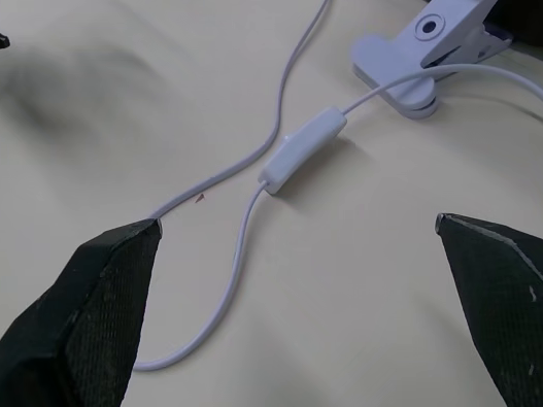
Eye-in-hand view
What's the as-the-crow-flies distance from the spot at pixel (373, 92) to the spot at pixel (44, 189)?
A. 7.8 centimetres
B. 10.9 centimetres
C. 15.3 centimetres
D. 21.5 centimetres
D.
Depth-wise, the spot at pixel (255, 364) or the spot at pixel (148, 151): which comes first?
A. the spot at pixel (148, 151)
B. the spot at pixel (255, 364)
B.
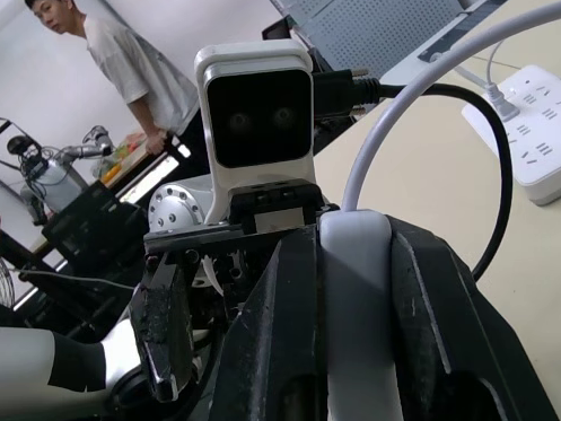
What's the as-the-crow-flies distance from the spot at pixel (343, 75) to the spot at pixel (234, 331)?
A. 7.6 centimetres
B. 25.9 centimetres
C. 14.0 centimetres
C.
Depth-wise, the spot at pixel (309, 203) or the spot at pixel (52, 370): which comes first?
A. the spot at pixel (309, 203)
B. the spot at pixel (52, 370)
A.
